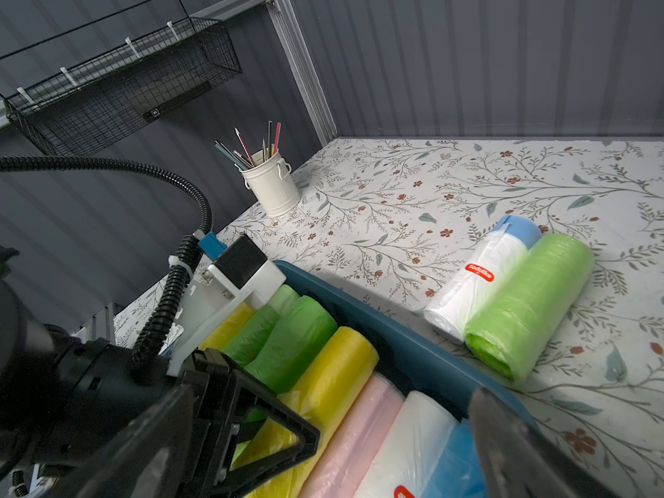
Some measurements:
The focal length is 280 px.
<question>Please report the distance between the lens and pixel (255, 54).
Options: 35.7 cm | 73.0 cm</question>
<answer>73.0 cm</answer>
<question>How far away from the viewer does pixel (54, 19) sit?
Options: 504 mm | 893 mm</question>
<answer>504 mm</answer>
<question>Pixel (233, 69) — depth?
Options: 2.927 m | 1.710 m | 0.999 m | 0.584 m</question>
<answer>0.584 m</answer>
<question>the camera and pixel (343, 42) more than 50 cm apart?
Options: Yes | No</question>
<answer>Yes</answer>
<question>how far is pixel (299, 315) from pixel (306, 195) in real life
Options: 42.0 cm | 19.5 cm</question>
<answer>42.0 cm</answer>
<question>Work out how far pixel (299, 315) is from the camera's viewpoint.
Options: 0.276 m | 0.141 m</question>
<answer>0.276 m</answer>
